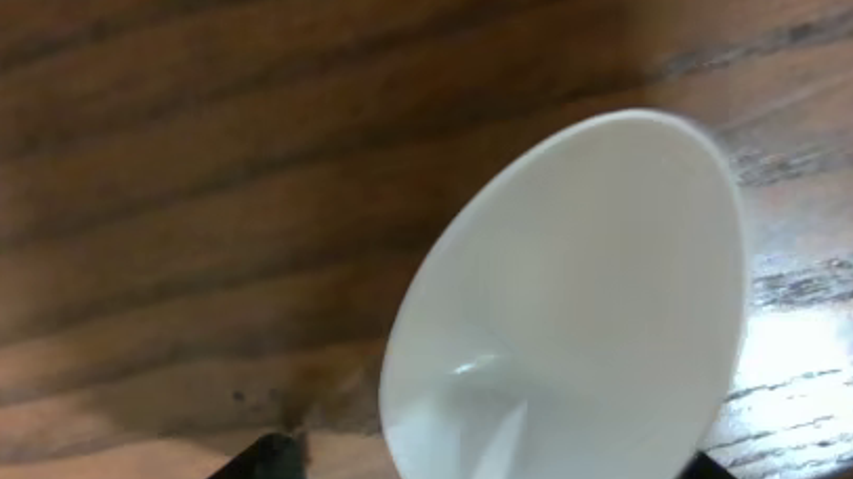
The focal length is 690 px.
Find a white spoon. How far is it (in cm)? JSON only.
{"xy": [566, 337], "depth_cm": 8.3}
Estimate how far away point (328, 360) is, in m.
0.090
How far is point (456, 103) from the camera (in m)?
0.075
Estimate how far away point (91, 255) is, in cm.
8.6
